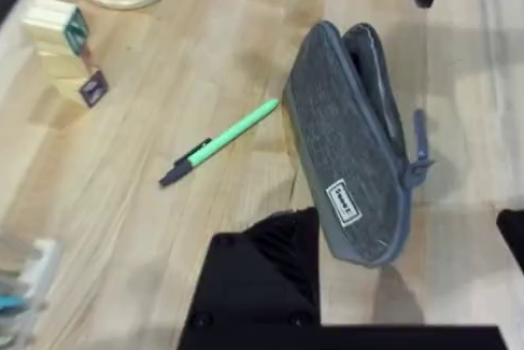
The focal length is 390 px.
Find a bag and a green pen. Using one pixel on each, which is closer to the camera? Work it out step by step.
Bag: at (363, 177), depth: about 31.6 cm
Green pen: at (186, 164), depth: about 35.8 cm
Comparison: 31.6 < 35.8
Closer: bag
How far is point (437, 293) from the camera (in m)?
0.36
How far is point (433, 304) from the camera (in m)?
0.36
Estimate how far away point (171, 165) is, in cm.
36.4
